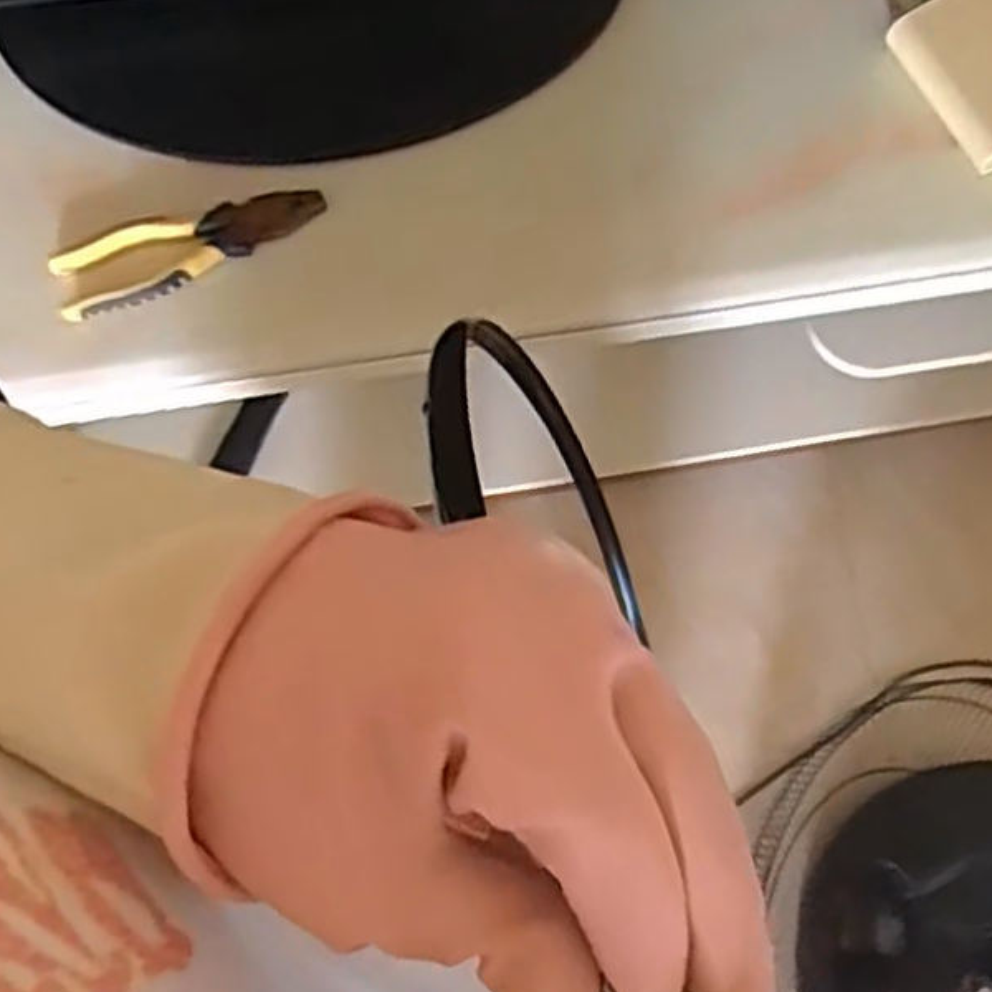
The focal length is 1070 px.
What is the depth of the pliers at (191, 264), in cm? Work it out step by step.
Edges: (60, 281), (327, 200)
Actual size parallel to the image plane ≈ 20.2 cm
Size in the image = sqrt((327 - 60)^2 + (281 - 200)^2) = 279 px
Depth = focal length * actual size / size in the image = 1070 * 20.2 / 279 = 77.5 cm
